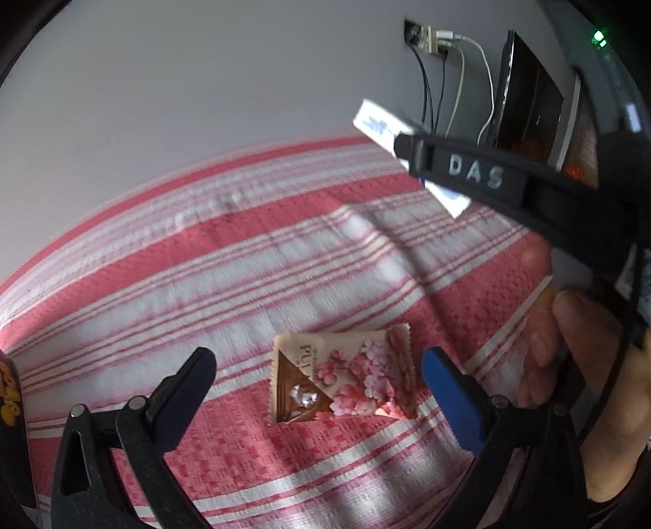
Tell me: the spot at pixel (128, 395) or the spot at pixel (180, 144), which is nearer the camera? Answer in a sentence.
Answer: Pretty sure it's the spot at pixel (128, 395).
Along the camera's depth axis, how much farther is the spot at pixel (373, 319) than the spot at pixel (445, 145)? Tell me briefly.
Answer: Close to 8.6cm.
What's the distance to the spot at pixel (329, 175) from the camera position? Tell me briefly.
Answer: Looks like 28.5cm.
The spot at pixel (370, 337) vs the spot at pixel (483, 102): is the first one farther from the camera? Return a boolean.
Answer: false
